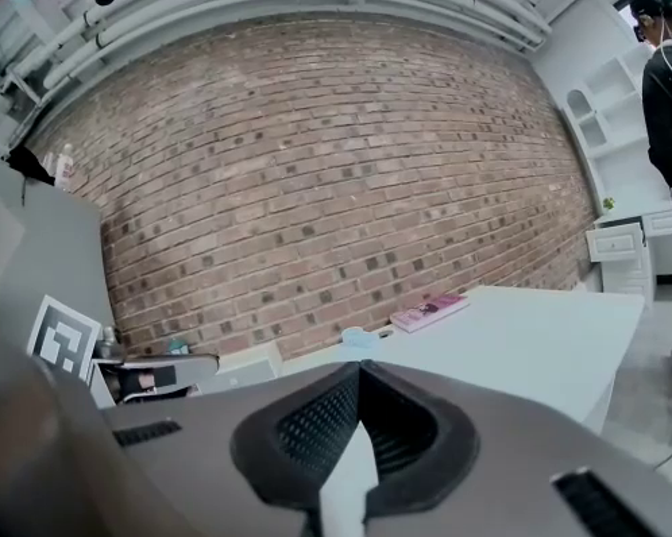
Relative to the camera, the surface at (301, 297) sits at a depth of 0.695 m.
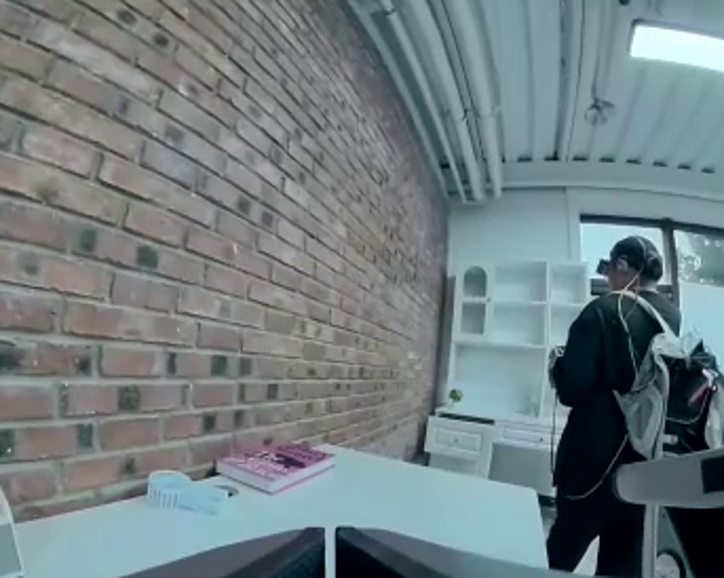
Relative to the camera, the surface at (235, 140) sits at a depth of 0.671 m.
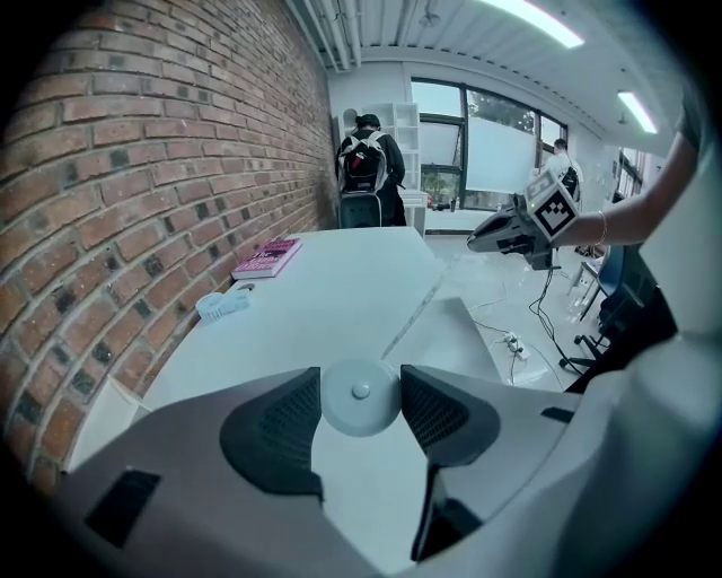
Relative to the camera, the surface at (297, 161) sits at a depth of 0.919 m.
